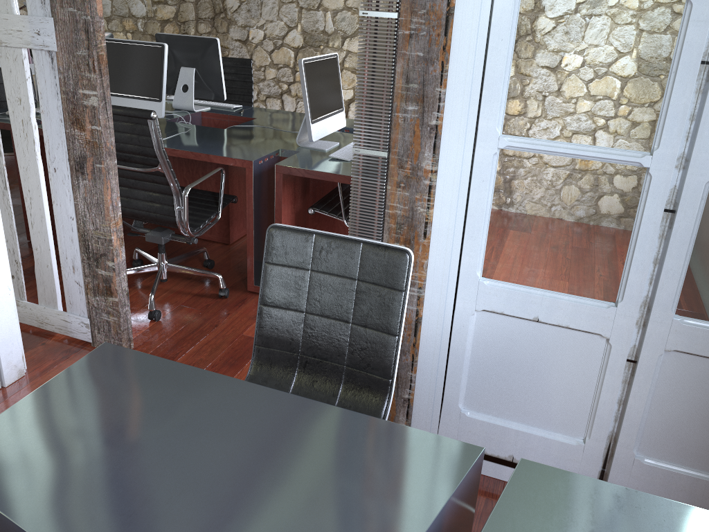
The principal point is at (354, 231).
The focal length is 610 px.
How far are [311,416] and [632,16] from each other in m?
1.25

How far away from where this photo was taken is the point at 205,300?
321 cm

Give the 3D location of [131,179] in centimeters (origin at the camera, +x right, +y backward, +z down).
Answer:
(-107, -293, -25)

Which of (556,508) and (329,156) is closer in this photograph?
(556,508)

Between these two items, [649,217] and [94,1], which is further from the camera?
[94,1]

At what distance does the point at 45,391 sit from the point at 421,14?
1.34m

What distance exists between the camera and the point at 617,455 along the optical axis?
193 cm

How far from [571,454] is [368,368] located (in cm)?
81

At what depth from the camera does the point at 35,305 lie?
2786 mm

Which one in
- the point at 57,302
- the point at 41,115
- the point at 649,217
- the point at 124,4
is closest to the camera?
the point at 649,217

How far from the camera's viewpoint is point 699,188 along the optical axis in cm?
160

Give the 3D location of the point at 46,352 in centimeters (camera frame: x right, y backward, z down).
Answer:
(-135, -269, 53)

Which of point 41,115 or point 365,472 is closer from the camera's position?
point 365,472

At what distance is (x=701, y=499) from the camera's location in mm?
1882

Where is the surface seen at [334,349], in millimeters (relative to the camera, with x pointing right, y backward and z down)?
(-55, -1710, 328)

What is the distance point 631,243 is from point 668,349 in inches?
13.2

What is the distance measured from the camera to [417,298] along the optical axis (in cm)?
199

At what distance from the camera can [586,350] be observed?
73.7 inches

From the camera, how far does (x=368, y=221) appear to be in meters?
1.96

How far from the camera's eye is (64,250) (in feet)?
8.59

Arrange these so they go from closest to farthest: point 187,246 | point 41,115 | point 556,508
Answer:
point 556,508
point 41,115
point 187,246

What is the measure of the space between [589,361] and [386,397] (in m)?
0.68

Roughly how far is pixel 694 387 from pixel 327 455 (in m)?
1.18
